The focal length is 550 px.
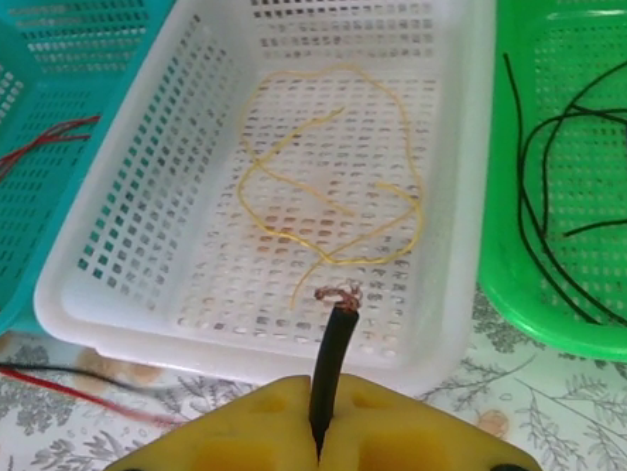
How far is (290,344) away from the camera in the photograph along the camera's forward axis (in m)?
0.400

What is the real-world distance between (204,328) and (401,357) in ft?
0.488

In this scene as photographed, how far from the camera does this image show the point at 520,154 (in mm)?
415

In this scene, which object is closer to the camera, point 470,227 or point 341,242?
point 470,227

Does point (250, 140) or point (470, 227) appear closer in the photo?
point (470, 227)

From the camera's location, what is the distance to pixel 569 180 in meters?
0.412

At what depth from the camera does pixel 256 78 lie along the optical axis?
535mm

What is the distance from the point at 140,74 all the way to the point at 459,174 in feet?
0.860

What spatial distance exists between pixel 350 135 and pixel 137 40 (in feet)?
0.814

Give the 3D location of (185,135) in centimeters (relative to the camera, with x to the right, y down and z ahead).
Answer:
(-10.8, -8.5, 45.9)

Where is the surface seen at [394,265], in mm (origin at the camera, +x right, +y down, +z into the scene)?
(60, 21, 409)

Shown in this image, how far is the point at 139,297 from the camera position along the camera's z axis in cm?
41.0

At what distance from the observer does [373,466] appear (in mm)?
74

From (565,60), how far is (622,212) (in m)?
0.155

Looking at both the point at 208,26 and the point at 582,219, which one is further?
the point at 208,26

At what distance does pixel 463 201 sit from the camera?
311mm

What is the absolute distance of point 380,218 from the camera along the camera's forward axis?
429 mm

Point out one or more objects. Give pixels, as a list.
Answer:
- black cable (331, 351)
